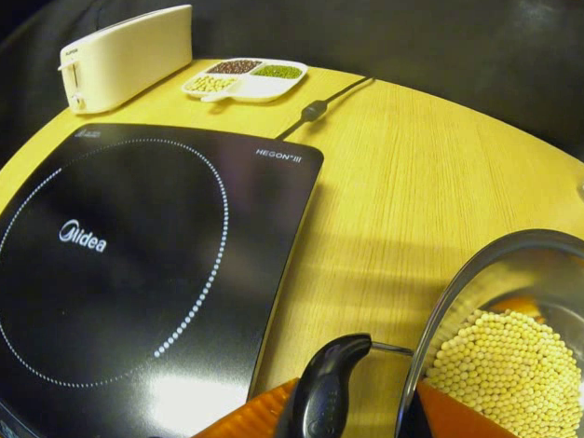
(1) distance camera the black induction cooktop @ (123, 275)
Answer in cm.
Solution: Around 14.7 centimeters
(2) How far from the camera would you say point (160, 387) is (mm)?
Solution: Around 113 millimeters
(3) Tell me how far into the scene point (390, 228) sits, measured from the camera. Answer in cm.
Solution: Around 22.2 centimeters
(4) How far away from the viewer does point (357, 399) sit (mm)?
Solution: Around 143 millimeters
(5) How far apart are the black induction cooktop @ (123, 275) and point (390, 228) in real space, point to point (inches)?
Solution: Around 7.5 inches
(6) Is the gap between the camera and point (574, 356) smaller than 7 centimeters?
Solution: Nope
